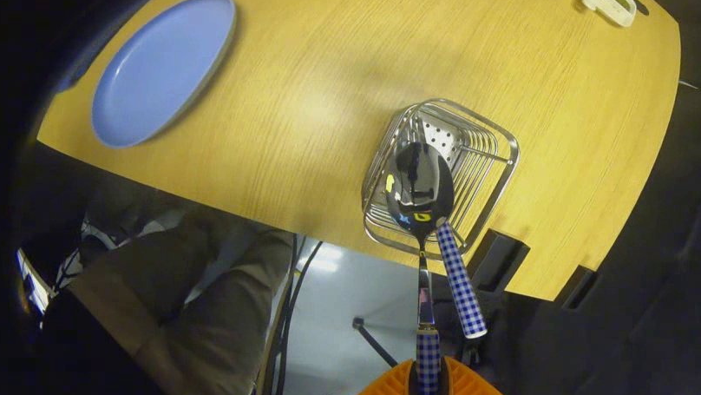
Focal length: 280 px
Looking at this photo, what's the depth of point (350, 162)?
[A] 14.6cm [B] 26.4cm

B

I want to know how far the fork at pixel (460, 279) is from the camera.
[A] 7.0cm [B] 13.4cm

B

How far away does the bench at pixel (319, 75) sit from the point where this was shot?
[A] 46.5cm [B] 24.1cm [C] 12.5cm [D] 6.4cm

B

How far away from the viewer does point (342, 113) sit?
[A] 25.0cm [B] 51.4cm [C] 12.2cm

A

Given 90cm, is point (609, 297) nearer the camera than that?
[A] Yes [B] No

A

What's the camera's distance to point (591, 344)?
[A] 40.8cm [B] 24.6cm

A

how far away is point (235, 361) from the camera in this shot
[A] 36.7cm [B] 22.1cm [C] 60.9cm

A

